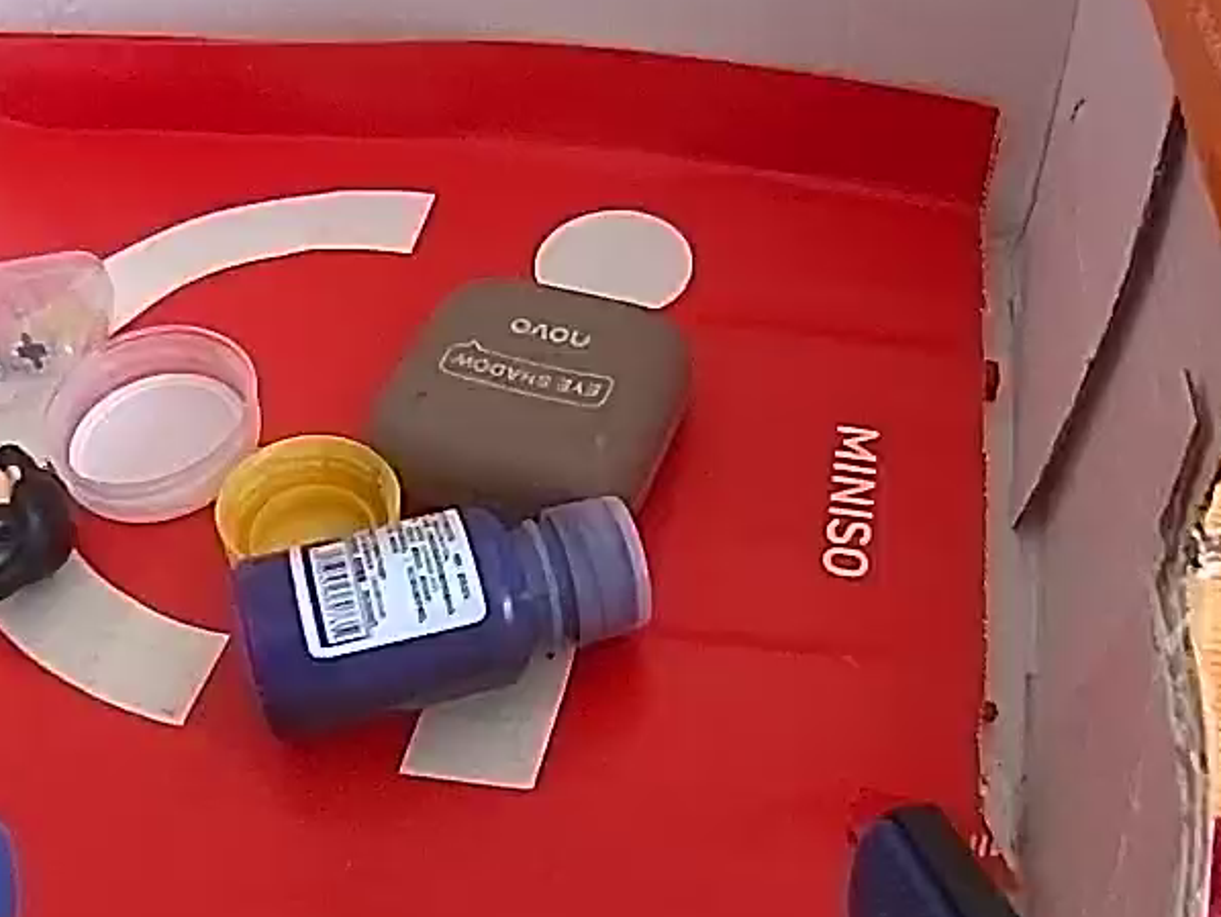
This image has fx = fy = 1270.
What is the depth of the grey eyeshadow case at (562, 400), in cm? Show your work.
Actual size ≈ 5.1 cm
Endpoints: (382, 389), (684, 408)
Size in pixels = √((684 - 382)² + (408 - 389)²) = 303 px
Depth = focal length · actual size / size in pixels = 1270 · 5.1 / 303 = 21.4 cm
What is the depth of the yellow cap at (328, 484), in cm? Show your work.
Actual size ≈ 3.1 cm
Endpoints: (212, 513), (393, 468)
Size in pixels = √((393 - 212)² + (513 - 468)²) = 187 px
Depth = focal length · actual size / size in pixels = 1270 · 3.1 / 187 = 21.1 cm
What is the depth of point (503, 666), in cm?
17.9
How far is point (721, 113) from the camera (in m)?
0.26
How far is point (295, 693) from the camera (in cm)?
17.4
